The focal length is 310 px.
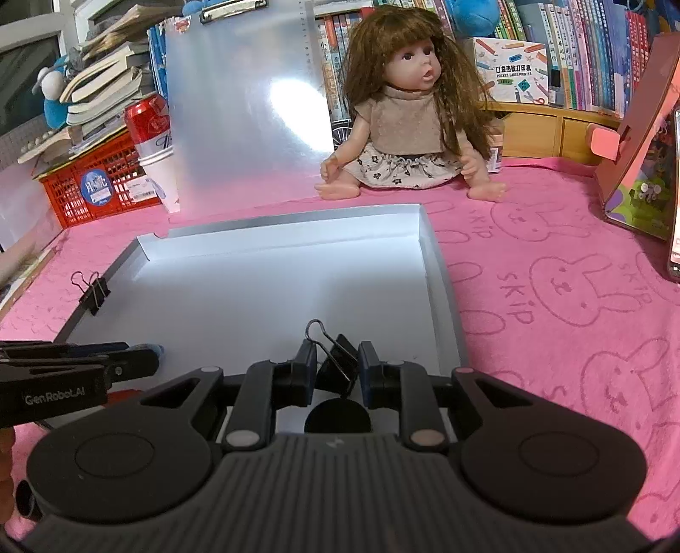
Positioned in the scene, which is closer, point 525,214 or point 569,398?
point 569,398

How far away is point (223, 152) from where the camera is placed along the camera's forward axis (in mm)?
389

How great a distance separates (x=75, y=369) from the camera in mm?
107

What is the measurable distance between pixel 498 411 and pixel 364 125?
0.366 meters

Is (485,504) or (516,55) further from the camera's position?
(516,55)

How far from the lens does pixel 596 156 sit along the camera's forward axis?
34.3 centimetres

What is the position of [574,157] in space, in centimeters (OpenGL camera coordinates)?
(36.8, 17.4, -36.4)

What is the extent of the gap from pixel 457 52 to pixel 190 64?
0.358m

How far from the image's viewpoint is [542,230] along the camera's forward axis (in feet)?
0.865

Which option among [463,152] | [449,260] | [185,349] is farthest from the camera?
[463,152]

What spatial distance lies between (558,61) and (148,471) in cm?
56.6

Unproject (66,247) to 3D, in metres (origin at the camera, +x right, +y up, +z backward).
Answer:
(-0.507, 0.044, -0.436)

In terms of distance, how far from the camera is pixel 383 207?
0.265 m

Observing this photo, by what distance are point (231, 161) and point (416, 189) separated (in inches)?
9.56

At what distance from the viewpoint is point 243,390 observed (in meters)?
0.076

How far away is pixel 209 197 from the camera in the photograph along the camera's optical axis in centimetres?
39.9

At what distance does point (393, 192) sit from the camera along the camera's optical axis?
1.179ft

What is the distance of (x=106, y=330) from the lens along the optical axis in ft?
0.762

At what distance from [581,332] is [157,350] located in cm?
30.1

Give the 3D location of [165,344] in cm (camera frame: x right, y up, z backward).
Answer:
(-13.1, -5.7, -21.3)

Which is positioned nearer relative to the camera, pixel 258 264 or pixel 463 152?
pixel 258 264

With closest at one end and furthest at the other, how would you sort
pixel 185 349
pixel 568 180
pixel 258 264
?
pixel 185 349
pixel 258 264
pixel 568 180

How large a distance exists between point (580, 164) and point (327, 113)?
38.4cm
